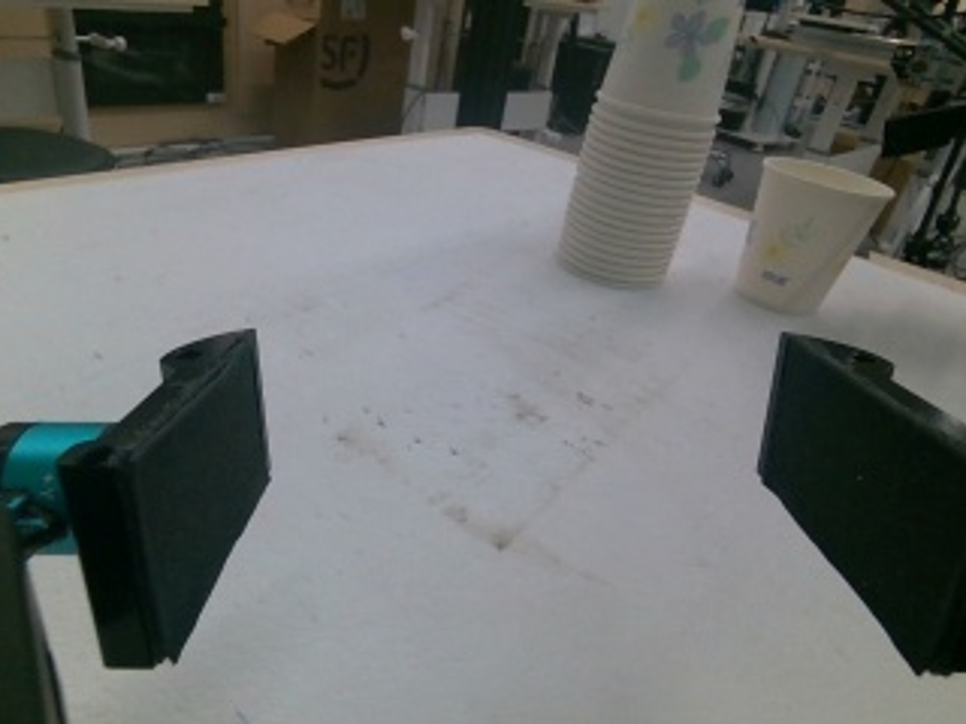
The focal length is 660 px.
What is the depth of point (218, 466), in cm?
8.5
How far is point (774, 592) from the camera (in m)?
0.21
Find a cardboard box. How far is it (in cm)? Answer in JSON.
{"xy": [342, 52], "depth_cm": 246.9}
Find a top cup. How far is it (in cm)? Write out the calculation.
Location: (671, 61)
Endpoints: (619, 37), (730, 64)
Apparent size = √((730 - 619)² + (64 - 37)²) = 114 px
Physical size ≈ 6.1 cm
Distance from the camera = focal length × physical size / apparent size = 660 × 6.1 / 114 = 35.3 cm
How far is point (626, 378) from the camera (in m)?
0.31
